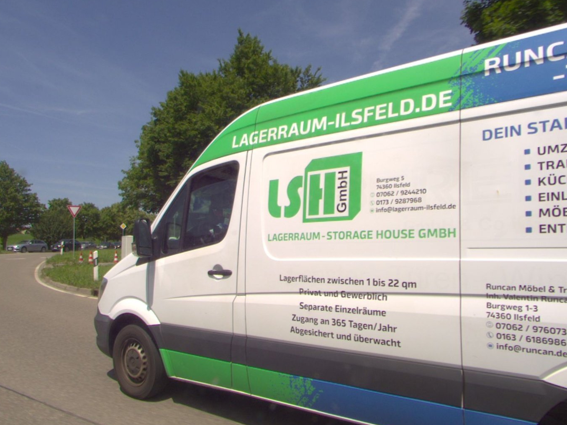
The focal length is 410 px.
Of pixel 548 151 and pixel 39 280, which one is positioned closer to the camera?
pixel 548 151

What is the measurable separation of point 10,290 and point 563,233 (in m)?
13.9

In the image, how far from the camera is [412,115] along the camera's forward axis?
8.47 feet

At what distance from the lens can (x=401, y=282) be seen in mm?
2422

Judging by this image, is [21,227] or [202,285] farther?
[21,227]

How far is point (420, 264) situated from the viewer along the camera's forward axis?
2397 mm

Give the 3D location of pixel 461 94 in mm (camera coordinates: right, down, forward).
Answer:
(1037, -656, 2444)

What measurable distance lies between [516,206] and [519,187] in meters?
0.10

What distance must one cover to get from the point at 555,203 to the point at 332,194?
1.25 m

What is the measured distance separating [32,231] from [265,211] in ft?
243

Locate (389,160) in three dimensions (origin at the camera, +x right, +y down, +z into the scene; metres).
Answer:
(0.67, -0.31, 2.62)

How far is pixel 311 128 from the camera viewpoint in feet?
9.75

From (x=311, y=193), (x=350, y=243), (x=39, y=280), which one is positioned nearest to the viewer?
(x=350, y=243)

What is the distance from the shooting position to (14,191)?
50.3 meters

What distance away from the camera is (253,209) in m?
3.01

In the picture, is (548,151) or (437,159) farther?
(437,159)

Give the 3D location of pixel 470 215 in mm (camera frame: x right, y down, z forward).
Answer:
(1044, 19, 2308)

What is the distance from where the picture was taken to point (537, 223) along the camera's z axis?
6.88ft

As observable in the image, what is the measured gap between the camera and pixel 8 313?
814 centimetres

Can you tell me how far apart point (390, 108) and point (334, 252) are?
37.7 inches

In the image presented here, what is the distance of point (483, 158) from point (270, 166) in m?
1.80

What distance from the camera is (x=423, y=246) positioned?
2.42 metres

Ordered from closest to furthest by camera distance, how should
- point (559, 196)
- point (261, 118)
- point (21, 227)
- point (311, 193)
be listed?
point (559, 196)
point (311, 193)
point (261, 118)
point (21, 227)
